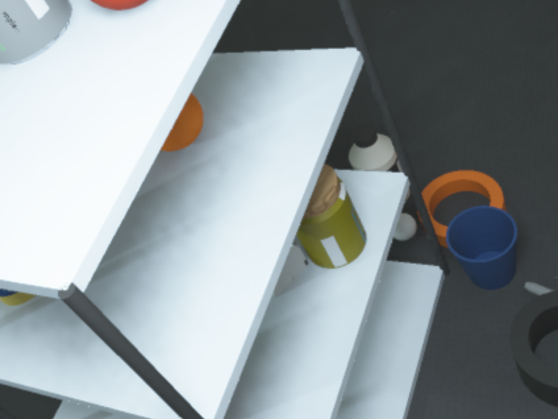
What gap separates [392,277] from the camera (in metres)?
1.004

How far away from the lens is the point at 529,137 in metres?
1.077

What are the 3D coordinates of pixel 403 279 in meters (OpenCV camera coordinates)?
(0.152, 0.086, 0.996)

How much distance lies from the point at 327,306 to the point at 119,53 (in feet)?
1.190

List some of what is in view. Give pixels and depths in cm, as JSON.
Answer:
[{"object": "cup", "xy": [484, 241], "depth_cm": 97.8}, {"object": "jar", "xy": [330, 224], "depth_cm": 75.8}]

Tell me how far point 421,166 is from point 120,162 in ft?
2.345

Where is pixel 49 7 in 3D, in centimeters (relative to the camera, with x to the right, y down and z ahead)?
(-16.2, -14.3, 55.2)

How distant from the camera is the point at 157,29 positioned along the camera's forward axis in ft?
1.740

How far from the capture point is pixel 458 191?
41.88 inches

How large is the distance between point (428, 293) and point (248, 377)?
295mm

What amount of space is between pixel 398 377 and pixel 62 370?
1.418 ft

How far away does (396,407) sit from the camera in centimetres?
89.9

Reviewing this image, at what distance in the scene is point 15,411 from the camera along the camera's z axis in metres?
1.097

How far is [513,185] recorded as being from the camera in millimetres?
1040

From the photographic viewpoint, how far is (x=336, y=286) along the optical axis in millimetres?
801
